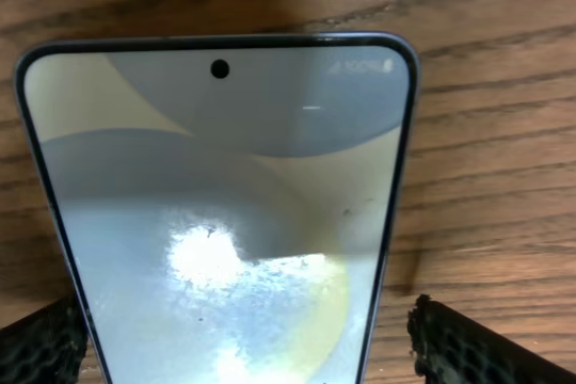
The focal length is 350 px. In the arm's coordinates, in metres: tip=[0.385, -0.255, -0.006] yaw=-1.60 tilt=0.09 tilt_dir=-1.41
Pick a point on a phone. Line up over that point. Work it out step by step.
Phone: pixel (220, 142)
Where the gripper would land: (249, 315)
Offset right in the picture ≈ -0.006 m
Offset up in the picture ≈ 0.051 m
Picture right, in the arm's axes = (cos(yaw), sin(yaw)) = (cos(-1.60), sin(-1.60)) = (-0.029, -1.000)
Picture up, in the arm's axes = (-sin(yaw), cos(yaw)) = (1.000, -0.029)
Move = offset right · picture right + offset up · picture up = -0.006 · (-0.029, -1.000) + 0.051 · (1.000, -0.029) = (0.051, 0.005) m
Goal = tip + move = (0.385, -0.255) + (0.051, 0.005) = (0.436, -0.250) m
Distance to move = √(0.051² + 0.005²) = 0.051 m
Lined up already (within 0.02 m)? 0.051 ≥ 0.02, so no
